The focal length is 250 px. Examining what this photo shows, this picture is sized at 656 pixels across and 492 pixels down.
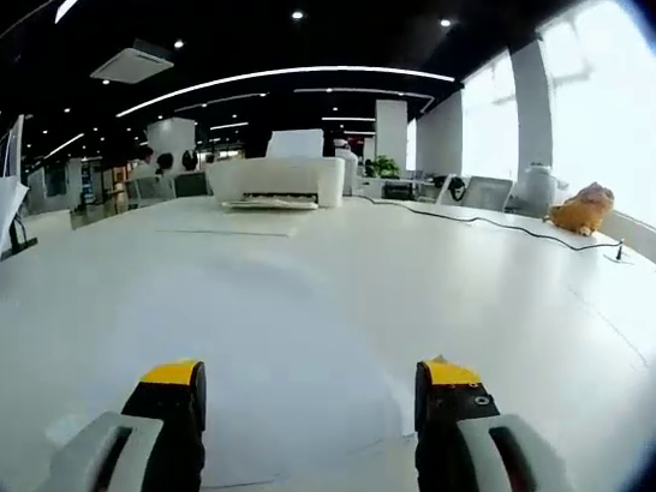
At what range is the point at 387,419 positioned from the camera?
0.343ft

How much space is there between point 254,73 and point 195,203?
12.427ft

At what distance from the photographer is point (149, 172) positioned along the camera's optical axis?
2529 millimetres

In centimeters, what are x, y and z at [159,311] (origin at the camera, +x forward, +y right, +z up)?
(18.5, -15.0, -5.9)

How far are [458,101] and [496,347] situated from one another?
15.775ft

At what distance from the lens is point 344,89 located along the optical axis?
4.36 meters

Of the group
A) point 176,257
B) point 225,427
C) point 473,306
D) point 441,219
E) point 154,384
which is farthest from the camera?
point 441,219

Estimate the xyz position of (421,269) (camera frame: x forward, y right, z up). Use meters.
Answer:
(0.301, 0.117, -0.029)

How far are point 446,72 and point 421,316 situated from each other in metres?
4.70

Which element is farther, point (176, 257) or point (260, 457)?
point (176, 257)

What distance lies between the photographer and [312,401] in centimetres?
11.6

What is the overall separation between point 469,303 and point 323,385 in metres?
0.17

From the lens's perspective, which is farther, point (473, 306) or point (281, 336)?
point (473, 306)

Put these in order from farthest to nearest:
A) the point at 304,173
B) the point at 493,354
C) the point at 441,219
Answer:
the point at 304,173, the point at 441,219, the point at 493,354

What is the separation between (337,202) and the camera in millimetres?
725

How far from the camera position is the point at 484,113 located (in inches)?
108.84

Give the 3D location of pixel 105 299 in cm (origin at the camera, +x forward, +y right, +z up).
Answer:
(18.5, -23.4, -5.6)

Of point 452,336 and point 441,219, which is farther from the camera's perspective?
point 441,219

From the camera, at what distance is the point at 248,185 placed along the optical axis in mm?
741

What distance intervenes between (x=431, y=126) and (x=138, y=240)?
19.066 ft

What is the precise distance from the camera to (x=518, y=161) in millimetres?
2153

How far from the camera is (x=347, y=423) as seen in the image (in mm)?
103

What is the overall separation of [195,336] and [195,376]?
0.291 feet
